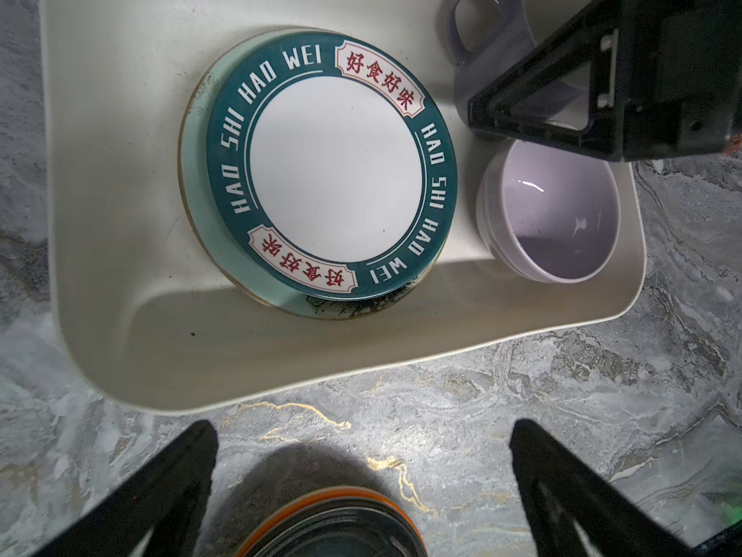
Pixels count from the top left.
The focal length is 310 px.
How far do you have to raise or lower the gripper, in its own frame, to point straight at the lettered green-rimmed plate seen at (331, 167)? up by 4.3 centimeters
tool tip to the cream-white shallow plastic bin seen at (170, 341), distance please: 16.1 centimeters
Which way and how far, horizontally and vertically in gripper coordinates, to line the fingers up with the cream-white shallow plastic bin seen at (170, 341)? left by 12.3 centimeters, then down by 4.2 centimeters
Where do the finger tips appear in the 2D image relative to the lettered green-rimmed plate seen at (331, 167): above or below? below
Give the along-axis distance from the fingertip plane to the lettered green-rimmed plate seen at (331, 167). 17.8 centimeters
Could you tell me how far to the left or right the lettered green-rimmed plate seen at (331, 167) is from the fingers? left by 2.4 centimeters
